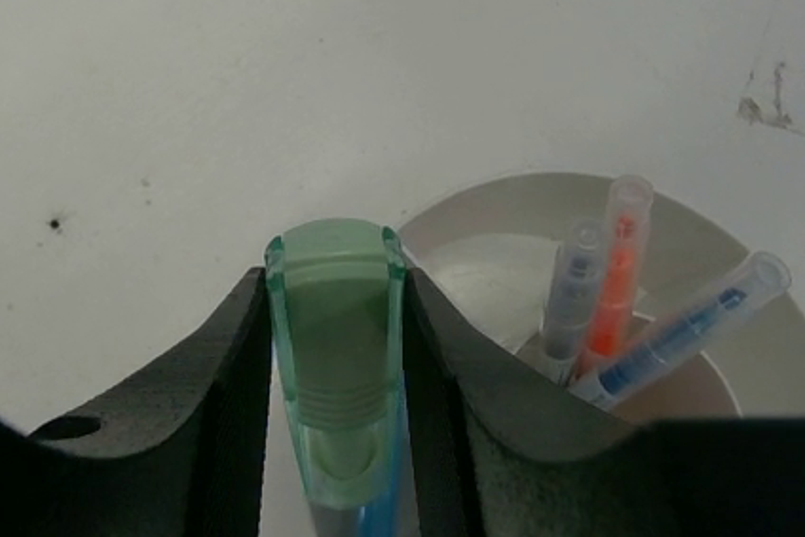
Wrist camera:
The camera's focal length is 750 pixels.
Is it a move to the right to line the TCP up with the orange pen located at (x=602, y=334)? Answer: yes
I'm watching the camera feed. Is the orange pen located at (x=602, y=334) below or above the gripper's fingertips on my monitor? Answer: In the photo, the orange pen located at (x=602, y=334) is below the gripper's fingertips.
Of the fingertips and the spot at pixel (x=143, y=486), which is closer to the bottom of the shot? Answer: The spot at pixel (x=143, y=486) is nearer the bottom of the shot than the fingertips.
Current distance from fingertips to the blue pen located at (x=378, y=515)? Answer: 2.9 inches from the fingertips.
